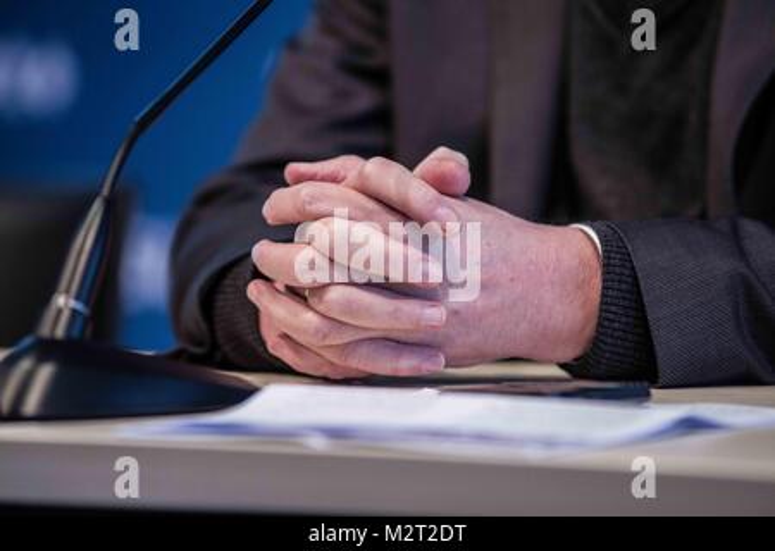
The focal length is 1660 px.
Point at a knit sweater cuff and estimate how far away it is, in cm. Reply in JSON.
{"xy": [619, 319], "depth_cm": 83.3}
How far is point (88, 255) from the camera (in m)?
0.710
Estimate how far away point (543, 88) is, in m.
1.053
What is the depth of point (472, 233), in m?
0.828
